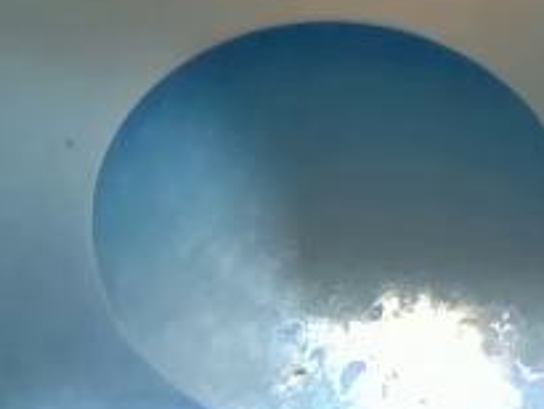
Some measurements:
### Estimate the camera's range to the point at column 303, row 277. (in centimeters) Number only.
8.1

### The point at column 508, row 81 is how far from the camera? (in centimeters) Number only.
6.9

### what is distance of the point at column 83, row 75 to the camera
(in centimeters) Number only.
7.3

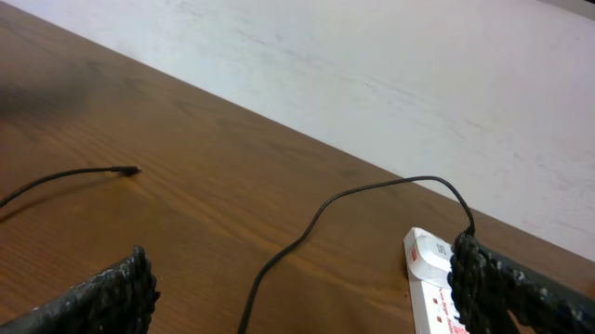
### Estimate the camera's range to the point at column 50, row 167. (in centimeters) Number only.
32.5

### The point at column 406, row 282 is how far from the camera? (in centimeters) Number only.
35.8

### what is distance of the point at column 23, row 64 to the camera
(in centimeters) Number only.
48.7

